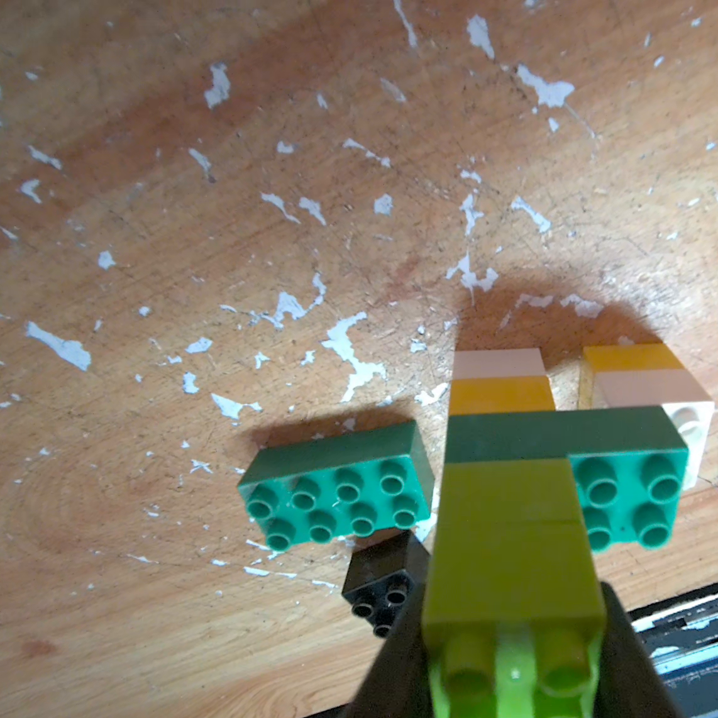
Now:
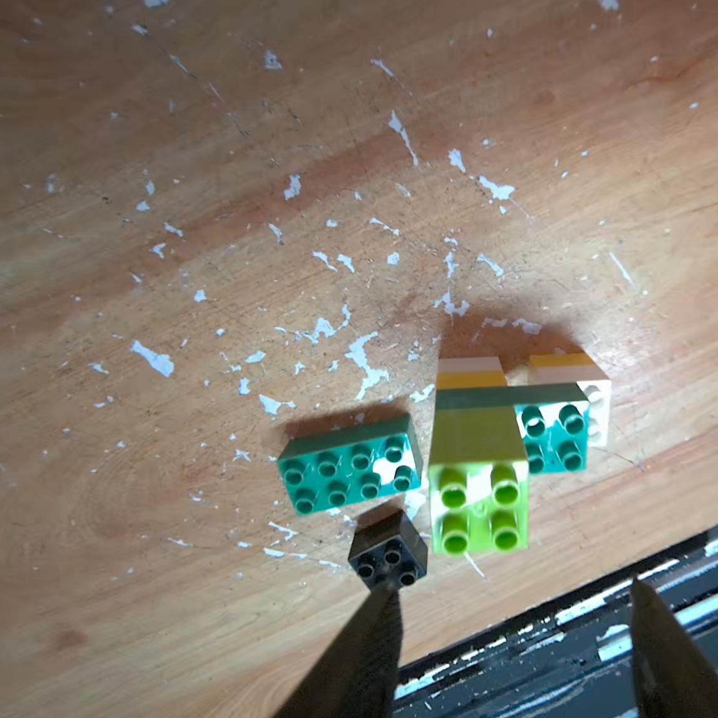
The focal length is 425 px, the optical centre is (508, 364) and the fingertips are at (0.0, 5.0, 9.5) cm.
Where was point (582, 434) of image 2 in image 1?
[674, 497]
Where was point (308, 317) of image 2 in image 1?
[265, 292]
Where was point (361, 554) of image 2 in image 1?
[358, 588]
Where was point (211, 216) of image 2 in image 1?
[98, 136]
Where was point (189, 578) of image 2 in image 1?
[161, 594]
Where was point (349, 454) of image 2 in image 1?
[332, 480]
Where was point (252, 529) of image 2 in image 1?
[227, 547]
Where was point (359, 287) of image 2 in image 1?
[335, 248]
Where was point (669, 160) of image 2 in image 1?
out of view
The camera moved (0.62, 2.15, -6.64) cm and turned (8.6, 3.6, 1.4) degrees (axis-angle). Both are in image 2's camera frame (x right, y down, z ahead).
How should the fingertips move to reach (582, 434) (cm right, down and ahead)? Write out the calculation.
Same point in image 1: (674, 497)
Lens distortion: small
Corrected for the turn = (674, 497) rotated by (-8.6, -3.6, -1.4) degrees = (657, 563)
Parallax in y = 563 − 434 = 129 px
Pixels from centre = 563 − 364 = 199 px
Depth = (focal length × move down − pixels from centre × move ahead) ÷ parallax = (425 × 2.15 − 199 × (-6.64)) ÷ 129 = (913.75 − (-1321.36)) ÷ 129 = 2235.11 ÷ 129 = 17.3 cm
Right of the camera ≈ 3.0 cm
Down from the camera ≈ 2.6 cm
From the fingertips = (right, down, depth) − fingertips = (3.0, 2.6, 17.3) − (0.0, 5.0, 9.5) = (3.0, -2.4, 7.8) cm
Would the fingertips close on that exact spot? no
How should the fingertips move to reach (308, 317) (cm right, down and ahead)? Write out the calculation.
Same point in image 1: (265, 292)
Lens distortion: small
Corrected for the turn = (265, 292) rotated by (-8.6, -3.6, -1.4) degrees = (231, 361)
Parallax in x = 231 − 308 = -77 px
Pixels from centre = 231 − 508 = -277 px
Depth = (focal length × move right − pixels from centre × move ahead) ÷ parallax = (425 × 0.62 − (-277) × (-6.64)) ÷ (-77) = (263.5 − 1839.28) ÷ (-77) = -1575.78 ÷ (-77) = 20.5 cm
Right of the camera ≈ -9.7 cm
Down from the camera ≈ -2.1 cm
From the fingertips = (right, down, depth) − fingertips = (-9.7, -2.1, 20.5) − (0.0, 5.0, 9.5) = (-9.7, -7.1, 11.0) cm
Would the fingertips close on that exact spot? no
